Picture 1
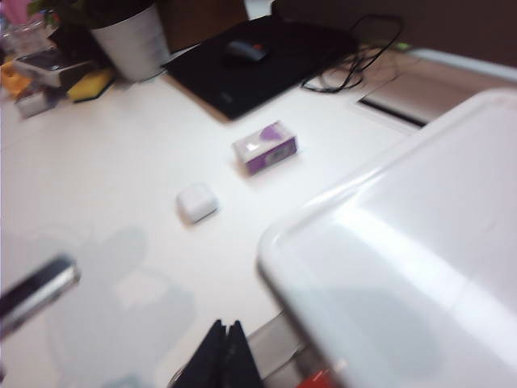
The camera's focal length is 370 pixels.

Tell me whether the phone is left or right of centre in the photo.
left
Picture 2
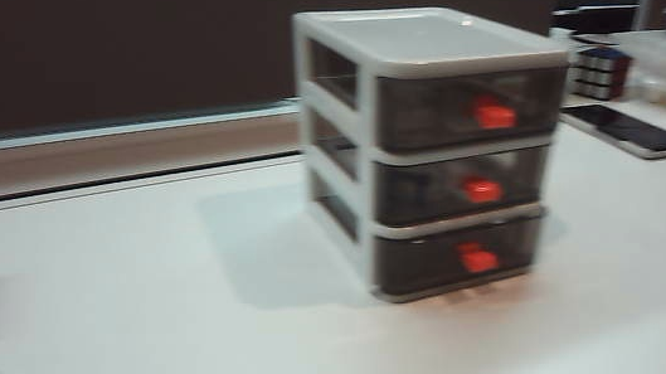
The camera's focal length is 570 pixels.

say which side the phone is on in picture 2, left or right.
right
